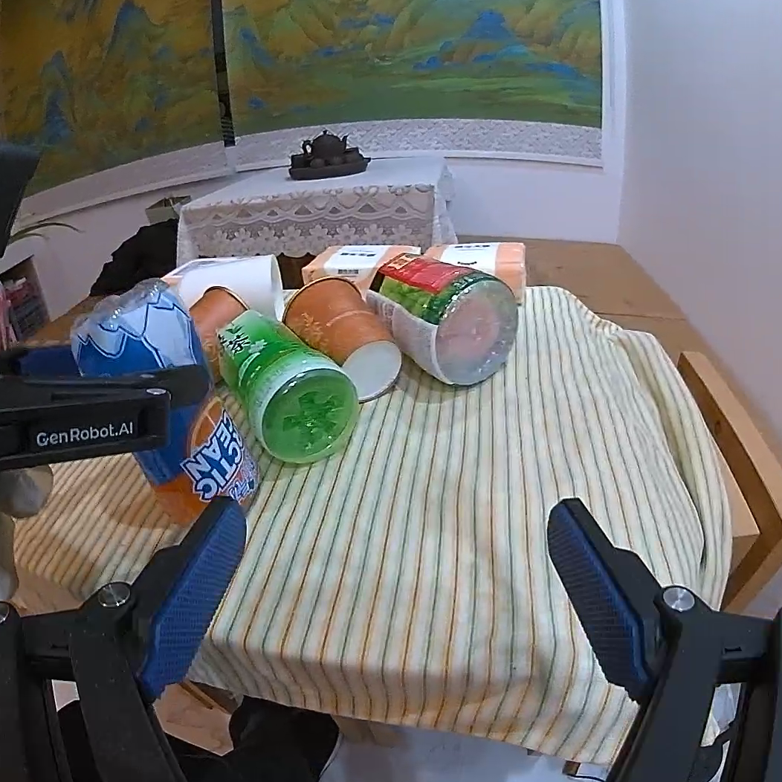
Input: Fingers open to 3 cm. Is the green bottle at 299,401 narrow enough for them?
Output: No
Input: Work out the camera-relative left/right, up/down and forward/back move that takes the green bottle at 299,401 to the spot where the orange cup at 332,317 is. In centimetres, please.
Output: right 0.9, up 5.7, forward 6.8
